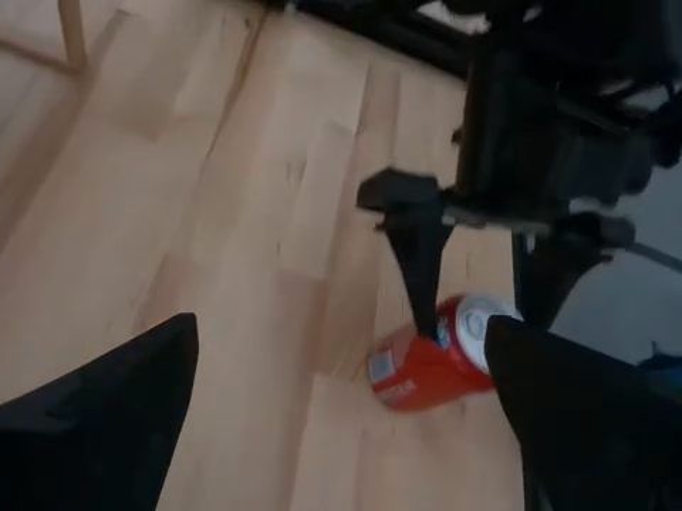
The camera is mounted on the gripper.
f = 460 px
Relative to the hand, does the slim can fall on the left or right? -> right
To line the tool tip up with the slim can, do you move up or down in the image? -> down
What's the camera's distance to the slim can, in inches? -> 12.0 in
